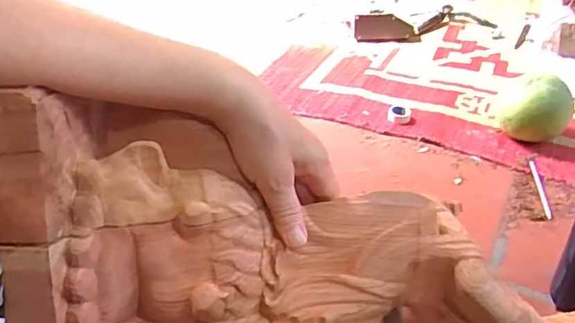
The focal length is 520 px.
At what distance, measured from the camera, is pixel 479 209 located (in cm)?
86.8

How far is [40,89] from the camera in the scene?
28.1 cm

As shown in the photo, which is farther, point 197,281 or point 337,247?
point 337,247

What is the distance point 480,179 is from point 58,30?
819 millimetres

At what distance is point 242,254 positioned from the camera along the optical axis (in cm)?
34.9

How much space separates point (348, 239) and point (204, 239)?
0.355 feet

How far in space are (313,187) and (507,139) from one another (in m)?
0.749

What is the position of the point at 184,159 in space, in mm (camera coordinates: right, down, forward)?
(-74, -1, 374)

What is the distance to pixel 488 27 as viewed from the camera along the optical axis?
1.518 m

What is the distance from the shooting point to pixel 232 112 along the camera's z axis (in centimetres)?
33.1

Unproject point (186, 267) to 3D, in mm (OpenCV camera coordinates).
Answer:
(-66, 69, 339)

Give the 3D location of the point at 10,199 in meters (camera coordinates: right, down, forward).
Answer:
(-0.154, 0.021, 0.289)

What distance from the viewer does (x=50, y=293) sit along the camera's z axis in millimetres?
306

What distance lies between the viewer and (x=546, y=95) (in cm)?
95.9

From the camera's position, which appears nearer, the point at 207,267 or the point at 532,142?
the point at 207,267

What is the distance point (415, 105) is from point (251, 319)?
880 millimetres

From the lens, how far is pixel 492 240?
0.828 metres

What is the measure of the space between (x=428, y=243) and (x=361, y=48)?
114.1 cm

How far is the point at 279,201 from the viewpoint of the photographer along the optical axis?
0.359m

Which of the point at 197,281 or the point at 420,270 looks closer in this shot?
the point at 197,281

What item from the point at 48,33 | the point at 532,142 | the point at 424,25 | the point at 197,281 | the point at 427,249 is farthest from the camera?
the point at 424,25

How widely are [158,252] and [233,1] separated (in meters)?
1.624

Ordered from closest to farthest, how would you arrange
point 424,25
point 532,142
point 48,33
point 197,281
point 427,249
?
point 48,33 < point 197,281 < point 427,249 < point 532,142 < point 424,25
